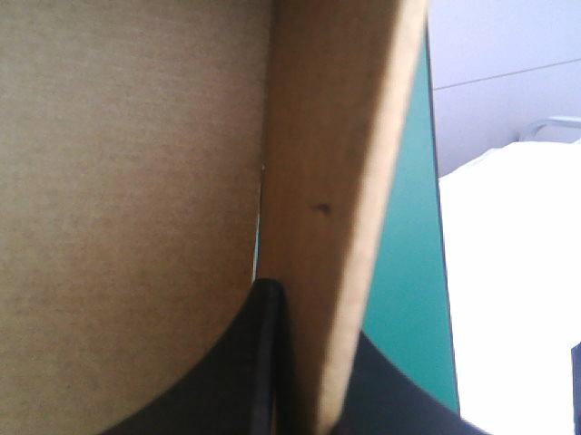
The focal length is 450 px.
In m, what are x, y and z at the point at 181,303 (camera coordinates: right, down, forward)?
(-0.035, 0.035, 0.146)

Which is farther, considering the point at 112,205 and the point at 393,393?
the point at 112,205

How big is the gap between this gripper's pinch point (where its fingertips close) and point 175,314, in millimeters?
46

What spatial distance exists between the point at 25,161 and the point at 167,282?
0.056 m

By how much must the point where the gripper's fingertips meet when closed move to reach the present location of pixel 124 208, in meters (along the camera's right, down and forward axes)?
(-0.053, -0.028, 0.019)

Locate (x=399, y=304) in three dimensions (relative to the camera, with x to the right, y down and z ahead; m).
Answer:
(0.057, 0.055, 0.232)

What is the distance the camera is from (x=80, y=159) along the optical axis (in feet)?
0.452

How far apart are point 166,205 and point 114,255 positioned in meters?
0.022

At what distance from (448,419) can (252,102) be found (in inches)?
4.38

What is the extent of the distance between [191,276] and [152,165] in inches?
1.50

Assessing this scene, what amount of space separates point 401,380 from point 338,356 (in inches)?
0.75

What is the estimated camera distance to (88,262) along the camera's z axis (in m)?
0.140

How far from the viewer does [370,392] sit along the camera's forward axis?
71 millimetres

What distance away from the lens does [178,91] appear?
143 mm

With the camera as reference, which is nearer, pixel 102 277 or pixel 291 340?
pixel 291 340

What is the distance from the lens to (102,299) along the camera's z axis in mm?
142

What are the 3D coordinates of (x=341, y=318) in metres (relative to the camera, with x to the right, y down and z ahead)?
(0.007, 0.017, 0.062)

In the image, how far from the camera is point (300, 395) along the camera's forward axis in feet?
0.250

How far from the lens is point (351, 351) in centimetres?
6.4

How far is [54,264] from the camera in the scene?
0.138 meters

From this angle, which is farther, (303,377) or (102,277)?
(102,277)

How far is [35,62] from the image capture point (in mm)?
135

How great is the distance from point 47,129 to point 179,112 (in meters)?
0.039
